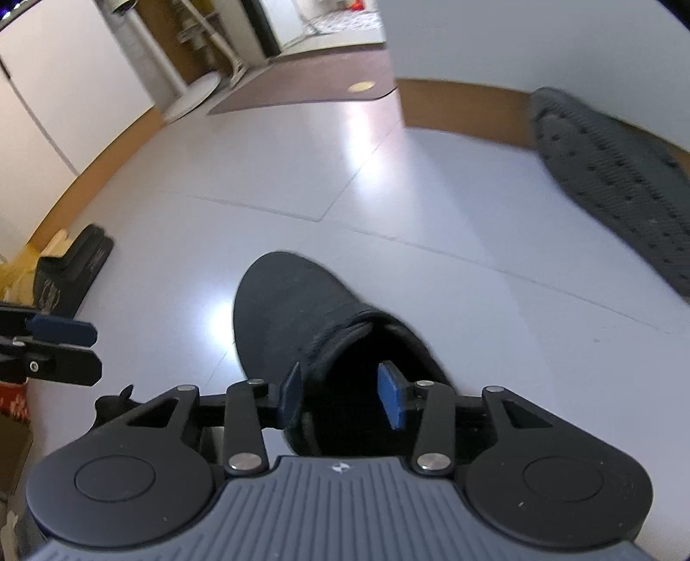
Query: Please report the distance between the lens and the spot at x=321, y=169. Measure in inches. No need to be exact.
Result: 17 in
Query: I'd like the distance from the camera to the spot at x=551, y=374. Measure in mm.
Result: 217 mm
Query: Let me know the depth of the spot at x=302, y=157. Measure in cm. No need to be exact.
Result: 48 cm
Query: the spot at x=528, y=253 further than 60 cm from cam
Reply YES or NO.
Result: NO
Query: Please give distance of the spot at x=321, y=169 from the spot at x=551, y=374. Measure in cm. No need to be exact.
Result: 39 cm
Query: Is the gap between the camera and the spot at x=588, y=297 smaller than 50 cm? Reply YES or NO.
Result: YES
